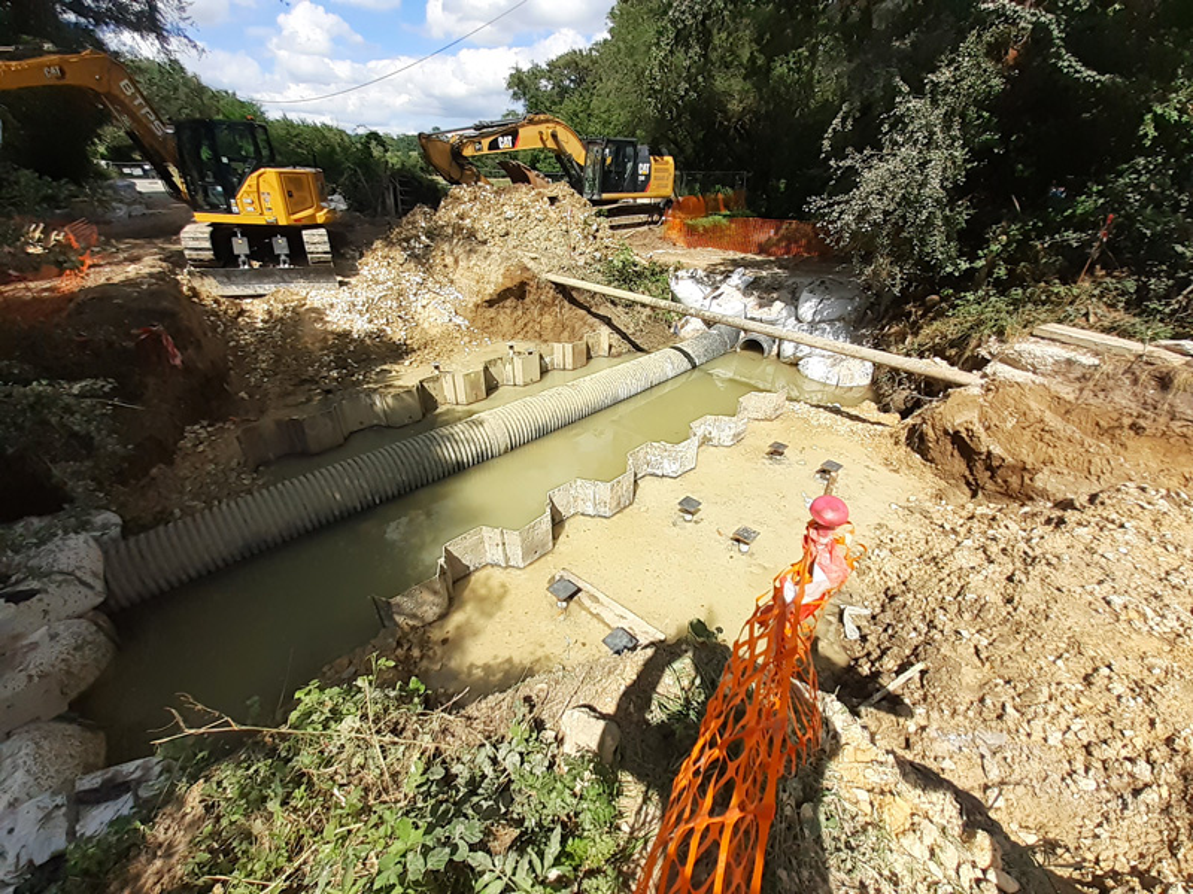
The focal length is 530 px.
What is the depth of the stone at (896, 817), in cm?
280.2
